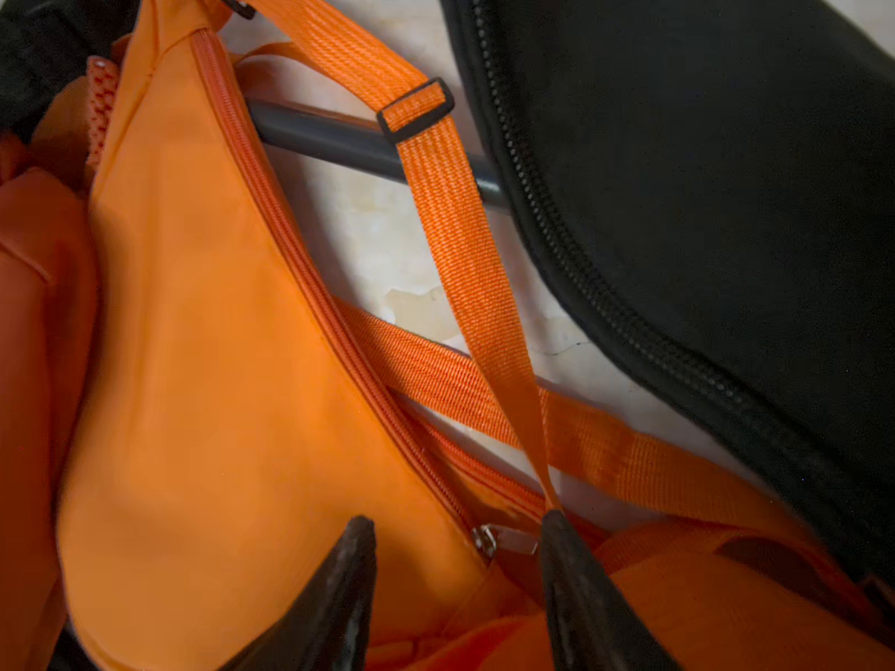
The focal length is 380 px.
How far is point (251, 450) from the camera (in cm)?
15.6
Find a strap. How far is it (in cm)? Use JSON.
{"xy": [330, 43], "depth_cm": 17.9}
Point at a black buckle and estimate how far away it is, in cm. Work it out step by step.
Pixel: (442, 110)
Endpoints: (381, 132), (450, 91)
Size in the image = √((450 − 381)² + (132 − 91)²) = 80 px
Physical size ≈ 3.2 cm
Depth = focal length × physical size ÷ size in the image = 380 × 3.2 ÷ 80 = 15.2 cm
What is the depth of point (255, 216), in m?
0.173
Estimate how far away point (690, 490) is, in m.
0.128
